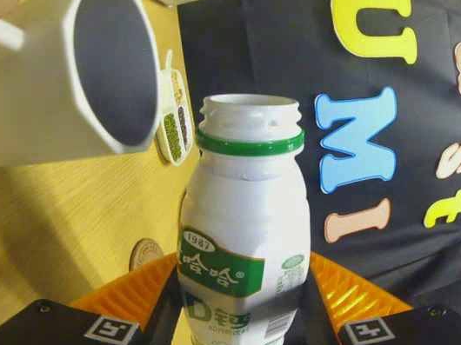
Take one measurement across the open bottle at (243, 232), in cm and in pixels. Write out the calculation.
True span: about 5.0 cm
Opposite edges: (178, 232), (310, 232)
Span in the image = 310 - 178 = 132 px
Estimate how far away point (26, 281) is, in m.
0.123
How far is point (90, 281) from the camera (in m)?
0.190
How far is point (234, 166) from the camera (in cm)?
9.4
